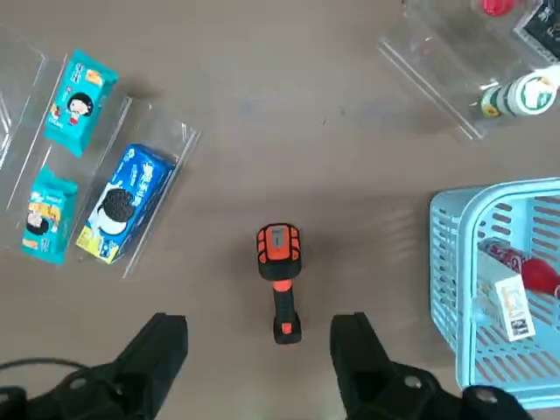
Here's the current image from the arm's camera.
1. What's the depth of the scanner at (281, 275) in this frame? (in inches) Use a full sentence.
The scanner at (281, 275) has a depth from the camera of 20.4 in.
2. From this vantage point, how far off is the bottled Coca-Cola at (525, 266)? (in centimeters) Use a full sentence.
The camera is separated from the bottled Coca-Cola at (525, 266) by 49.7 cm.
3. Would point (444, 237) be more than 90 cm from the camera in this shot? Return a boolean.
false
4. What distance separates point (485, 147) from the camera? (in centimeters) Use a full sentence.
The estimated depth of point (485, 147) from the camera is 56.9 cm.
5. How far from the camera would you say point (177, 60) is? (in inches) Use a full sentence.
In this image, the depth of point (177, 60) is roughly 21.0 in.
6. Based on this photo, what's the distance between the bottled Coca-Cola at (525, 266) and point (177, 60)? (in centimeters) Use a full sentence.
distance from the bottled Coca-Cola at (525, 266) to point (177, 60) is roughly 61.8 cm
